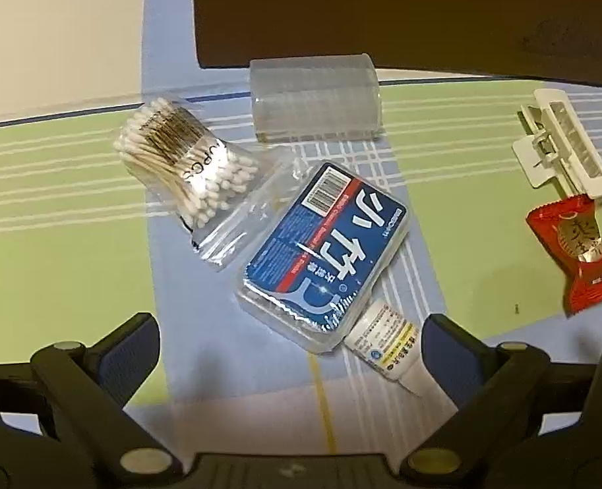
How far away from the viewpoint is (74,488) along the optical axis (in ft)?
0.17

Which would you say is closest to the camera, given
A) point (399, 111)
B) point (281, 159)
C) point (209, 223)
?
point (209, 223)

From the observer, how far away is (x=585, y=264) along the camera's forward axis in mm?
244

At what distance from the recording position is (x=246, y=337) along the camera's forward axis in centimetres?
23.5

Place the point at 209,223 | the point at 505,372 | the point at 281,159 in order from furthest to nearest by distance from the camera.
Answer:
the point at 281,159 → the point at 209,223 → the point at 505,372

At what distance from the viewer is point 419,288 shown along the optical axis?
0.26 m

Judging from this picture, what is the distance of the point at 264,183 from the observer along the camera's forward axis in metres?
0.26

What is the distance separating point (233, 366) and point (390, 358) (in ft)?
0.24

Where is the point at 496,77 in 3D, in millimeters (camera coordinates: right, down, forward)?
(145, -121, 327)

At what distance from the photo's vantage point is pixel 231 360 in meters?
0.23

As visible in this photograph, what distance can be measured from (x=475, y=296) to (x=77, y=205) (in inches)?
8.79

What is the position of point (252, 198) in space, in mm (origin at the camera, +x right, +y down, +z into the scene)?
(-25, -24, 254)

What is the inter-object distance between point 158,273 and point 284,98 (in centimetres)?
11.7

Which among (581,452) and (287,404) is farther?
(287,404)

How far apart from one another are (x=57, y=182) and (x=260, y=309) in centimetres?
13.7

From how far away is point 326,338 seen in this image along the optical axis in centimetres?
21.3

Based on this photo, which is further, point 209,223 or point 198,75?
point 198,75

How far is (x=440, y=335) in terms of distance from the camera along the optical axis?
0.415 feet

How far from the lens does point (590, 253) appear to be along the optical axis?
24.4 centimetres

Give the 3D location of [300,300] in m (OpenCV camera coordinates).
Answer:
(0.000, 0.024, 0.214)

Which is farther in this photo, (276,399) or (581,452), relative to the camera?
(276,399)

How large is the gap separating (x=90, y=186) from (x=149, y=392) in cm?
11.7
